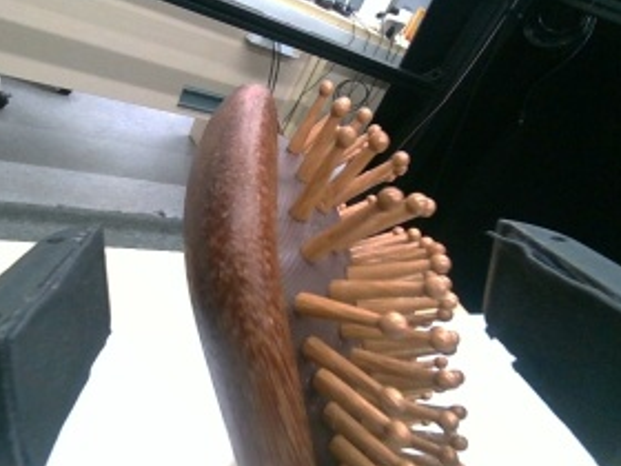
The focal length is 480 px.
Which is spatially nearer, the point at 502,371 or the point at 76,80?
the point at 502,371

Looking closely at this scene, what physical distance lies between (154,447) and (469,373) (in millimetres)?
292

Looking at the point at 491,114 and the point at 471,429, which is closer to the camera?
the point at 471,429

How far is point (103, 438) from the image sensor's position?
0.232 metres

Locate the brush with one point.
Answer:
(249, 287)

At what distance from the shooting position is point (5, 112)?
149.4 centimetres

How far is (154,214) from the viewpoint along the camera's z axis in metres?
1.452

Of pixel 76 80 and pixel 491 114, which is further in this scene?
pixel 491 114

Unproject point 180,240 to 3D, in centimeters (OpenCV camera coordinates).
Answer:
(-39.3, 2.3, 141.4)

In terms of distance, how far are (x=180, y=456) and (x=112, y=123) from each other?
177.6cm

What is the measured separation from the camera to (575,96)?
126.2cm

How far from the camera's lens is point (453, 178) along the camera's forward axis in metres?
1.471

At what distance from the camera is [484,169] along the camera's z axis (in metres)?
1.447

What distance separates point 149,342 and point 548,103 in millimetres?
1307

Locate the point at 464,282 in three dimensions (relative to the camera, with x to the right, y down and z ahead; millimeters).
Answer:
(439, 143, 1467)

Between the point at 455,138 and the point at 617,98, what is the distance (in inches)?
14.23

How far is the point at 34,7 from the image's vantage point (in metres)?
1.014

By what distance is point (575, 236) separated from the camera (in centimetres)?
125.1
